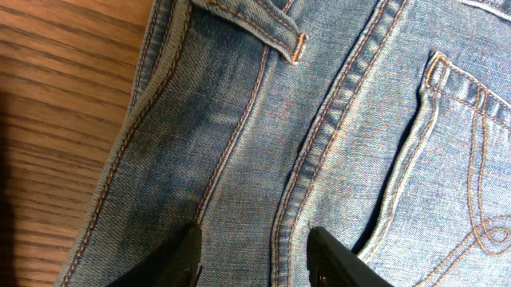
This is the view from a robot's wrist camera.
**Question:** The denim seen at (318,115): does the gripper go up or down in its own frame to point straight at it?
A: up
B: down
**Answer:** A

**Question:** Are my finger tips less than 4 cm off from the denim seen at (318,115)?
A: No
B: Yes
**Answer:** A

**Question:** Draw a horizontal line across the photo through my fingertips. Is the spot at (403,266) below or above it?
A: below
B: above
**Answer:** A

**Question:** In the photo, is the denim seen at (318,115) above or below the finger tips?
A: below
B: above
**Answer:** B

